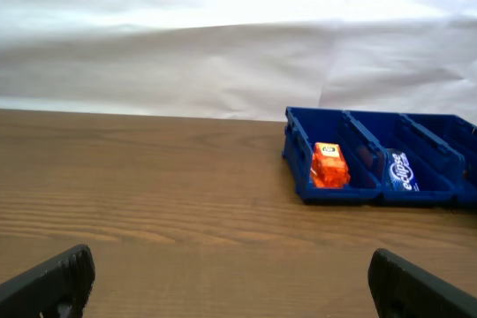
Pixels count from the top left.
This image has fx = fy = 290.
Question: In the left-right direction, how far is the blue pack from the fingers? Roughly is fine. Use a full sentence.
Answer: Relative to the jaws, the side-to-side position of the blue pack is 23cm to the right.

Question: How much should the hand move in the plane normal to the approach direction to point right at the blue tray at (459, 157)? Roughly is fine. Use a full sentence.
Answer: To center the blue tray at (459, 157) on the tool axis, the gripper moves 28cm to the right and 9cm down.

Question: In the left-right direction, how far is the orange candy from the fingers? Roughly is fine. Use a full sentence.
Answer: Relative to the jaws, the side-to-side position of the orange candy is 13cm to the right.

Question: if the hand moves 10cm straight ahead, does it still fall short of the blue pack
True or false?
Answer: true

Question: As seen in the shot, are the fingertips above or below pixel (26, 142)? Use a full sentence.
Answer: In the shot, the fingertips are below pixel (26, 142).

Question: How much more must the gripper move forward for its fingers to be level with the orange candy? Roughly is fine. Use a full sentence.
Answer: Depth-wise, along the approach, the orange candy lies in front of the fingers by 28cm.

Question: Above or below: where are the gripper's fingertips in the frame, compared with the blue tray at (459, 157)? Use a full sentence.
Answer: In the frame, the gripper's fingertips are below the blue tray at (459, 157).

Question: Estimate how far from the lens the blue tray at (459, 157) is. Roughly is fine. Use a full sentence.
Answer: Judging by eye, the blue tray at (459, 157) is 36cm from the camera.

